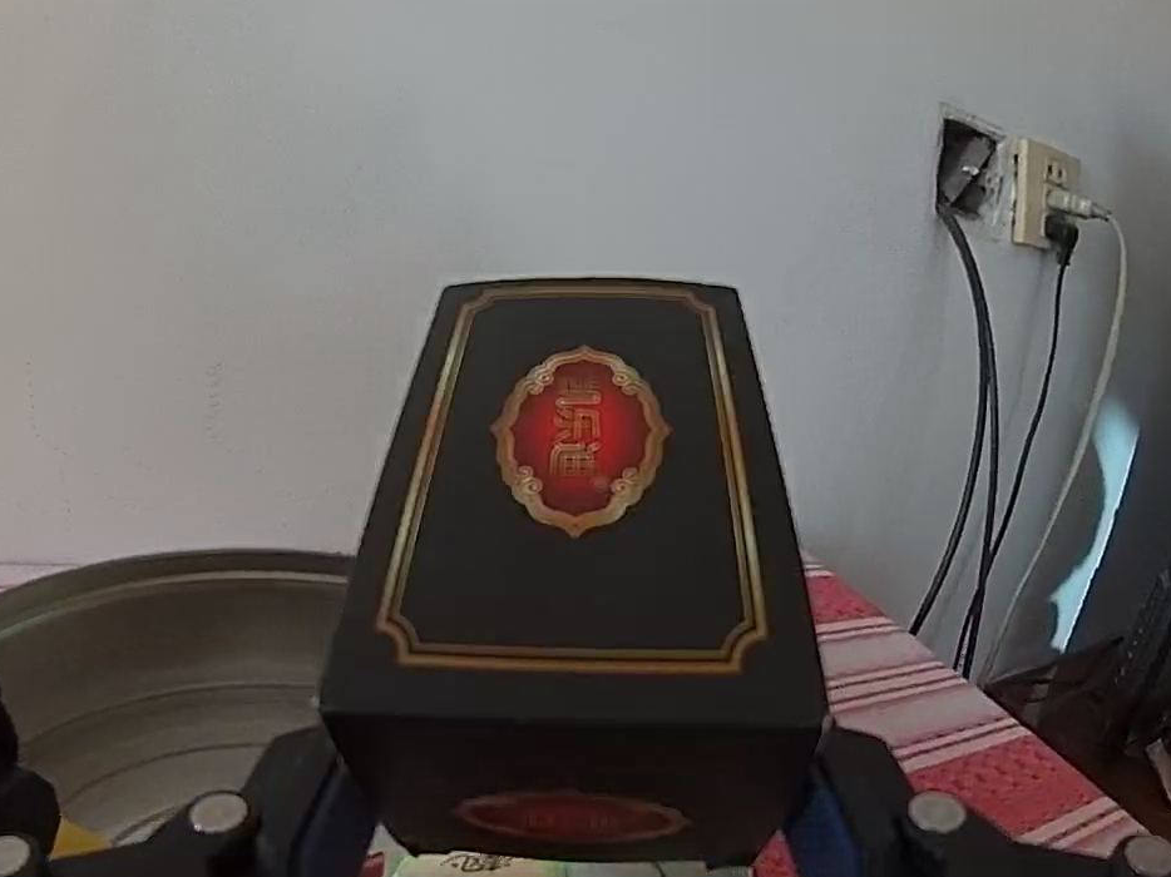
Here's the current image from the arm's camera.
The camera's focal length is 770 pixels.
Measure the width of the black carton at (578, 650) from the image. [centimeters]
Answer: 5.5 centimeters.
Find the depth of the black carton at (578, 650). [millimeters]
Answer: 84 millimeters.
